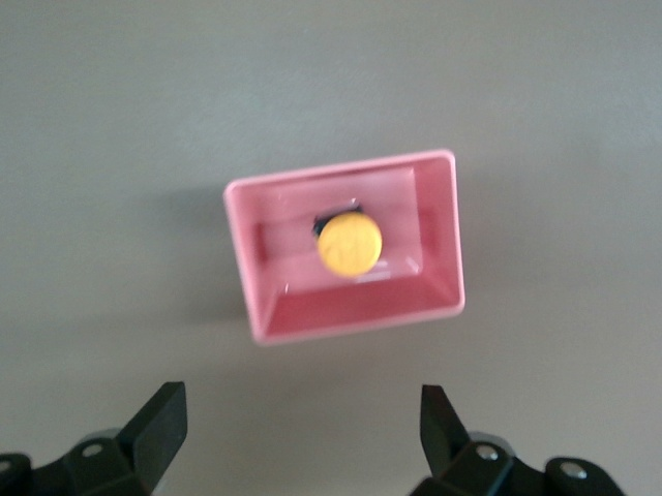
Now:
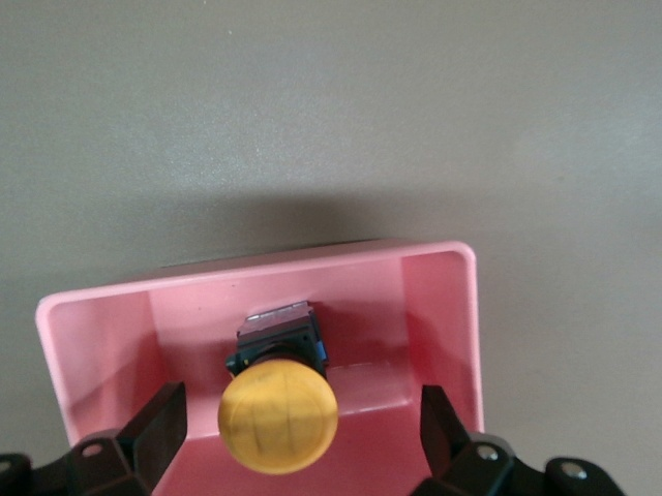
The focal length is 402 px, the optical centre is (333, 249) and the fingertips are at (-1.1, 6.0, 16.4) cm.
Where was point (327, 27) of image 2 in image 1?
[366, 25]
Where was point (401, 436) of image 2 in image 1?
[415, 286]
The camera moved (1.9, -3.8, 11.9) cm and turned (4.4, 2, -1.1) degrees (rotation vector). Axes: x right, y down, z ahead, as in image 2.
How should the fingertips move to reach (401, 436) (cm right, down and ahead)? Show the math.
In image 1: (415, 286)
Lens distortion: small
Without the rotation = (415, 286) rotated by (-4.4, -2, 1.1) degrees = (400, 319)
Shift in y = 319 - 436 = -117 px
Pixels from centre = 319 - 249 = 70 px
Depth = (focal length × move down - pixels from centre × move ahead) / shift = (402 × (-3.8) - 70 × 11.9) / (-117) = (-1527.6 - 833) / (-117) = -2360.6 / (-117) = 20.2 cm
Right of the camera = (x - centre x) × depth / focal length = (401 - 333) × 20.2 / 402 = 3.4 cm
Down from the camera = (y - centre y) × depth / focal length = (436 - 249) × 20.2 / 402 = 9.4 cm
Offset = (right, down, depth) - fingertips = (3.4, 9.4, 20.2) - (-1.1, 6.0, 16.4) = (4.5, 3.4, 3.8) cm
Would the fingertips close on that exact spot? no
